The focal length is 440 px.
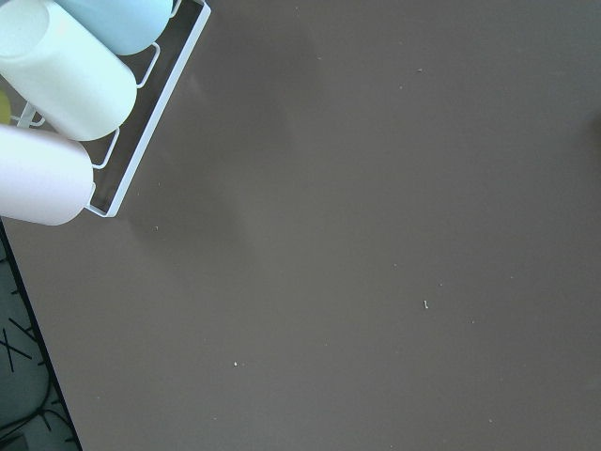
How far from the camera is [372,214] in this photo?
0.396 m

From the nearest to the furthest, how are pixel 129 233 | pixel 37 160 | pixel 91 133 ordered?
pixel 37 160 → pixel 91 133 → pixel 129 233

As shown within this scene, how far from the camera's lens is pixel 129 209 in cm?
43.7

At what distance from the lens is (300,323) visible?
41.0 centimetres

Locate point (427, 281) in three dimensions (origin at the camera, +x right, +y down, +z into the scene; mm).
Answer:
(113, 48, 390)

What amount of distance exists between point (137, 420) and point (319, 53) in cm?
40.1

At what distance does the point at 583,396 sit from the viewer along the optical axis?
1.213ft

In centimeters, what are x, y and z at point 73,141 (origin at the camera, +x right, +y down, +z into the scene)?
(-18.0, -6.9, 34.5)

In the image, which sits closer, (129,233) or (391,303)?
(391,303)

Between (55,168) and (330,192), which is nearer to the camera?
(55,168)

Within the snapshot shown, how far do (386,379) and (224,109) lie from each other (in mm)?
293

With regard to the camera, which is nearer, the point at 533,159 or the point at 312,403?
the point at 533,159

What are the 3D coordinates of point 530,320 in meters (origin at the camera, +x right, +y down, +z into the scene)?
(0.197, 0.080, 0.376)

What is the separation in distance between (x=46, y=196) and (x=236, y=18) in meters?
0.235

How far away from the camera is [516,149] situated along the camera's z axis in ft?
1.229

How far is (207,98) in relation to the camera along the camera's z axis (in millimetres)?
421

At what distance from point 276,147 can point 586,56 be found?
0.901ft

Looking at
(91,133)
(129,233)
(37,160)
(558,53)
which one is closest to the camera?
(37,160)

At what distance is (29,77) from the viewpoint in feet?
0.922

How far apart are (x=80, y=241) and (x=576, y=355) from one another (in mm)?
476

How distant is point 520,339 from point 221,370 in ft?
0.902

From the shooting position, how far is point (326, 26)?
0.399 meters

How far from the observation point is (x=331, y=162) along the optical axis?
0.402 metres
